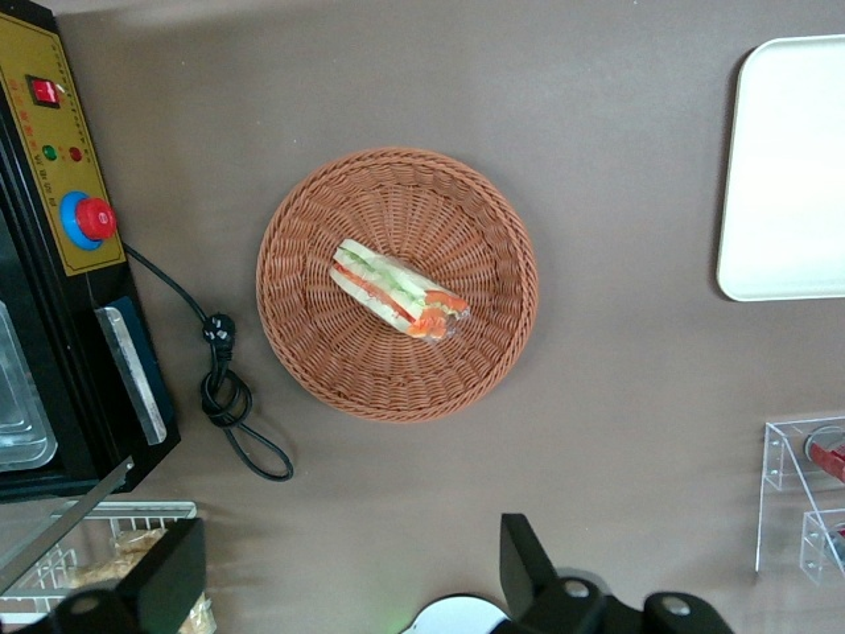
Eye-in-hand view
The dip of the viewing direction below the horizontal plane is 75 deg.
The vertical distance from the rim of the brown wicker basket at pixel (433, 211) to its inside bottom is 4 cm.
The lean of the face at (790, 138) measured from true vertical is 89 deg.
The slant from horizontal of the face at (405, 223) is 4 deg.
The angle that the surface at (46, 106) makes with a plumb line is 5 deg.
